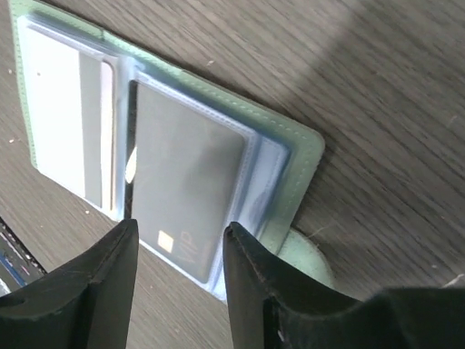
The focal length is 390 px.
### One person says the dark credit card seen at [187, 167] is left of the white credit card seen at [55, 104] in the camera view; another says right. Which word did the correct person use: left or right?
right

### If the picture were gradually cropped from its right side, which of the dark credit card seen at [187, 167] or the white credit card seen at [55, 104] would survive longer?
the white credit card

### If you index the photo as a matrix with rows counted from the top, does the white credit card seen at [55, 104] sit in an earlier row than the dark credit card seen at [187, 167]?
yes

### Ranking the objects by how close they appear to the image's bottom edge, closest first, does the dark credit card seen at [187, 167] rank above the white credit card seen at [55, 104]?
yes

